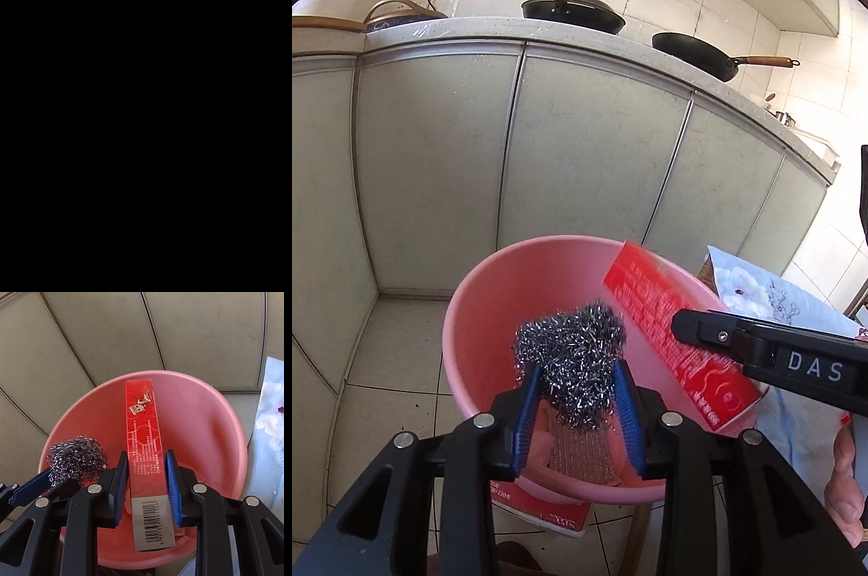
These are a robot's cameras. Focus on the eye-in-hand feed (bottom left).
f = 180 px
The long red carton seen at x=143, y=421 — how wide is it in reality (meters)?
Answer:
0.023 m
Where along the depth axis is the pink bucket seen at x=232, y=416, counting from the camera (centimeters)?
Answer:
15.0 cm
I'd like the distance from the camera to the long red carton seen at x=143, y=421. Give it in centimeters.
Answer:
13.6 cm
